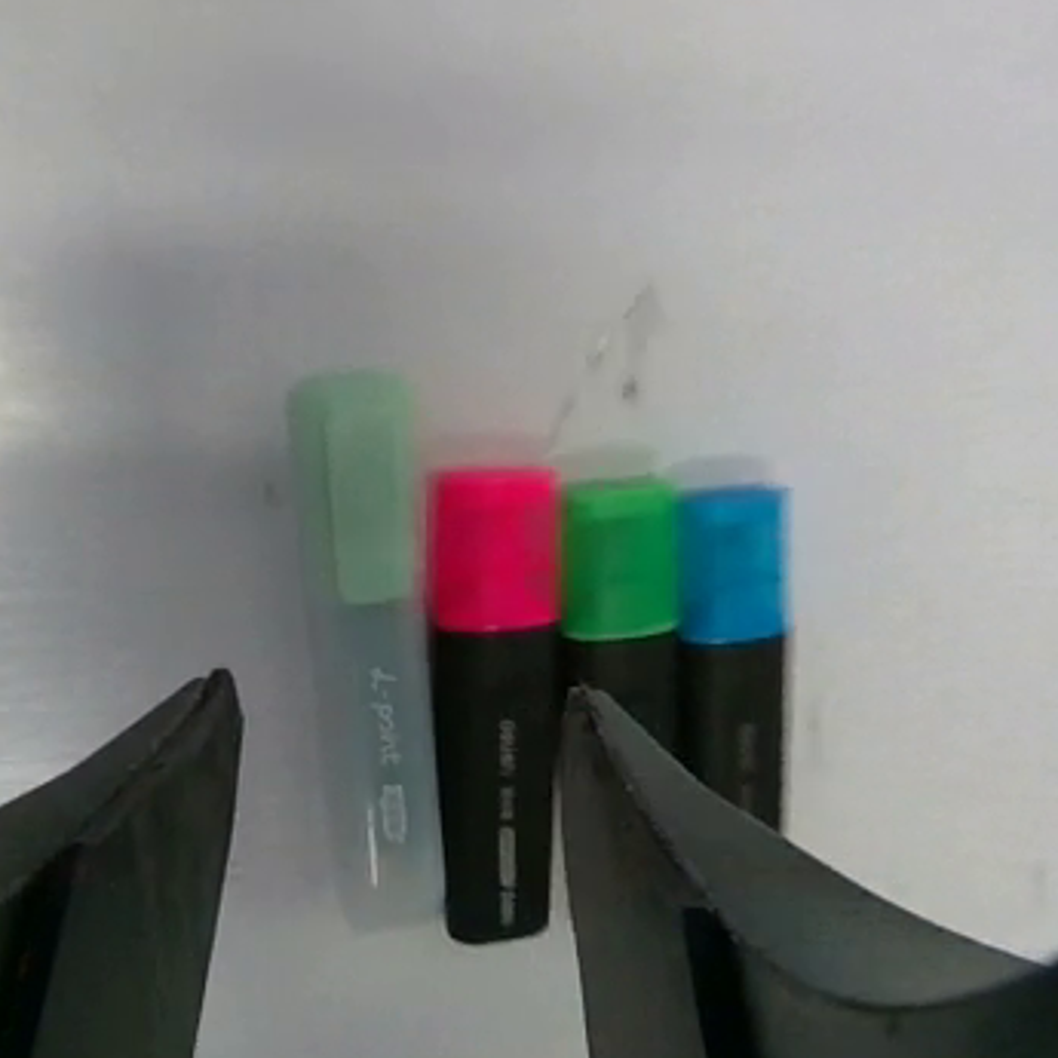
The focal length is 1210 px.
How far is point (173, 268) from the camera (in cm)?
23.3
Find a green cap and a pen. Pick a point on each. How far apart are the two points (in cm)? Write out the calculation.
Green cap: at (617, 525), depth ≈ 25.1 cm
Pen: at (495, 516), depth ≈ 24.3 cm
Gap across the image ≈ 2.6 cm
Depth gap = 25.1 - 24.3 = 0.8 cm
Straight-line distance = √(gap across the image² + depth gap²) = √(2.6² + 0.8²) = 2.7 cm
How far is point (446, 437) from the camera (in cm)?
25.3
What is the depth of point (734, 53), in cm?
25.7
